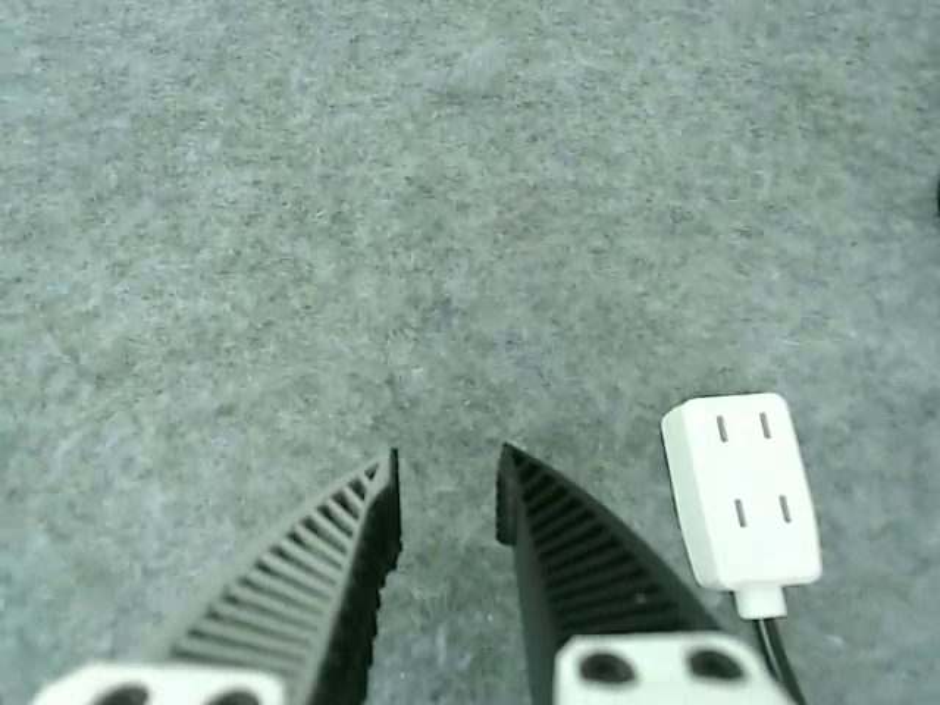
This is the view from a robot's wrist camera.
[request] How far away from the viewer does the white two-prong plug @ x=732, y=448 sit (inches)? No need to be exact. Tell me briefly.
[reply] From the viewpoint of this photo, the white two-prong plug @ x=732, y=448 is 7 in away.
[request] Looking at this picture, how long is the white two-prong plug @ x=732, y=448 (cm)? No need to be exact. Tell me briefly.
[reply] The longest visible dimension of the white two-prong plug @ x=732, y=448 is 6 cm.
